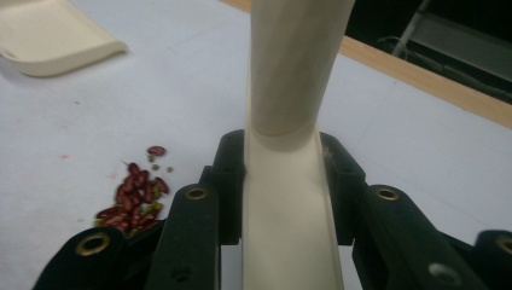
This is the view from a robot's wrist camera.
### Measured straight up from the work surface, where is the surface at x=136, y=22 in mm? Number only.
0

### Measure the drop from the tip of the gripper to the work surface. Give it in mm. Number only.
88

